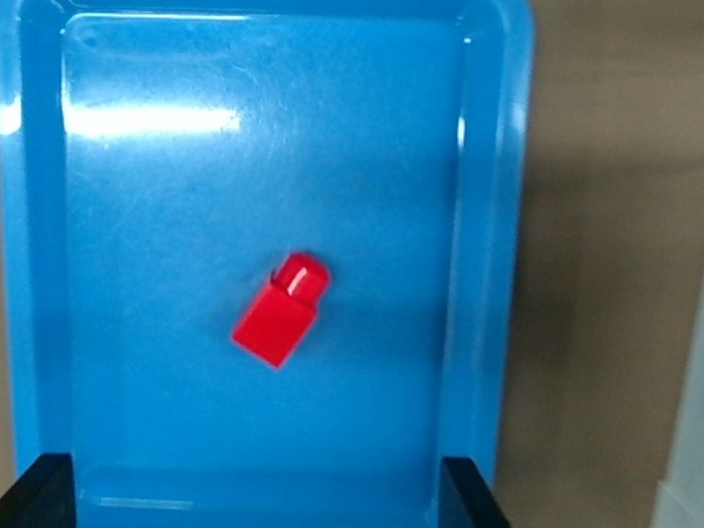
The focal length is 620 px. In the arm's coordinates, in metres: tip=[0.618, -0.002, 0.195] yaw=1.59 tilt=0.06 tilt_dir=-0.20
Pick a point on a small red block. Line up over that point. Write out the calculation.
Small red block: at (281, 315)
Going straight down, the gripper lands at: (279, 334)
Offset right in the image ≈ 0.001 m
Offset up in the image ≈ 0.010 m
Image right, in the arm's axes = (cos(yaw), sin(yaw)) = (cos(1.59), sin(1.59)) = (-0.019, 1.000)
Image up, in the arm's axes = (-sin(yaw), cos(yaw)) = (-1.000, -0.019)
Move = offset right × image right + offset up × image up = 0.001 × (-0.019, 1.000) + 0.010 × (-1.000, -0.019) = (-0.010, 0.001) m
Target = tip + move = (0.618, -0.002) + (-0.010, 0.001) = (0.608, -0.001) m
Distance to move = √((-0.010)² + 0.001²) = 0.010 m
Already lined up (within 0.02 m)? 0.010 < 0.02, so yes
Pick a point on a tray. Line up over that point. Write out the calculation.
Tray: at (217, 114)
Going straight down, the gripper lands at: (279, 334)
Offset right in the image ≈ -0.032 m
Offset up in the image ≈ 0.115 m
Image right, in the arm's axes = (cos(yaw), sin(yaw)) = (cos(1.59), sin(1.59)) = (-0.019, 1.000)
Image up, in the arm's axes = (-sin(yaw), cos(yaw)) = (-1.000, -0.019)
Move = offset right × image right + offset up × image up = -0.032 × (-0.019, 1.000) + 0.115 × (-1.000, -0.019) = (-0.114, -0.034) m
Target = tip + move = (0.618, -0.002) + (-0.114, -0.034) = (0.504, -0.036) m
Distance to move = √((-0.114)² + (-0.034)²) = 0.119 m
Already lined up (within 0.02 m)? 0.119 ≥ 0.02, so no
